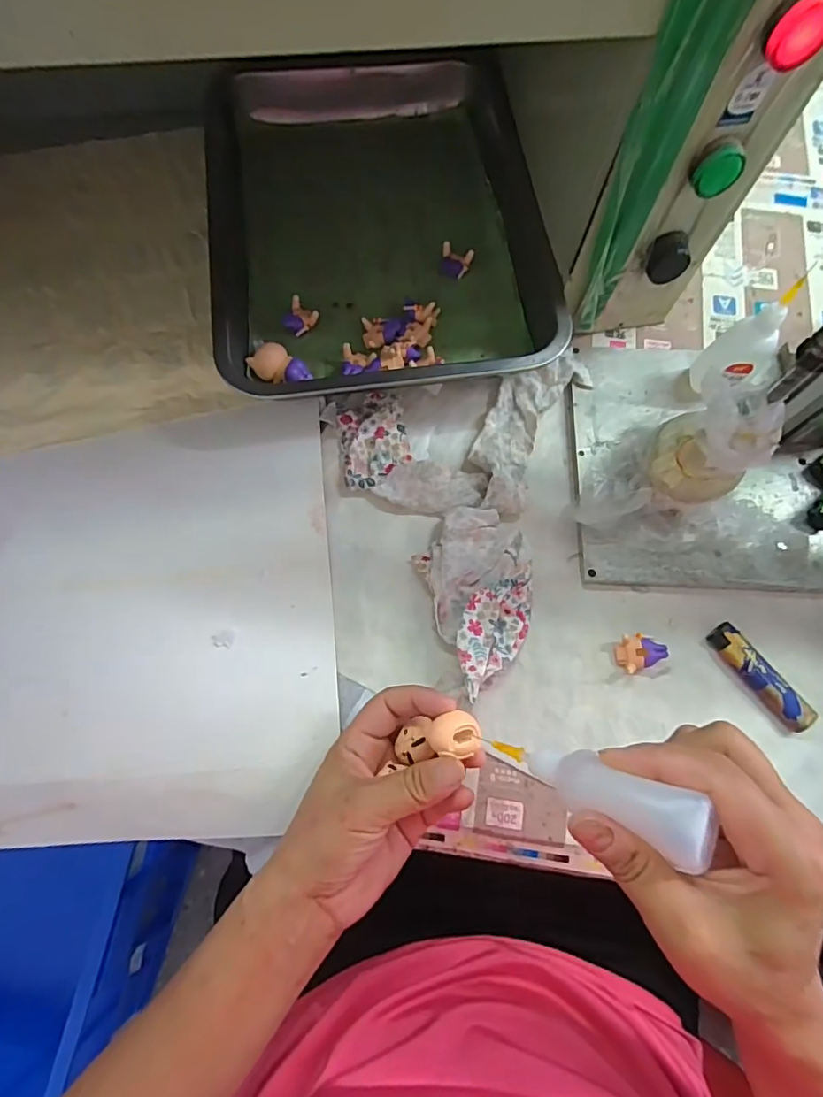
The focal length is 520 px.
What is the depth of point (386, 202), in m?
0.42
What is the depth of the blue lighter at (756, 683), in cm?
35.7
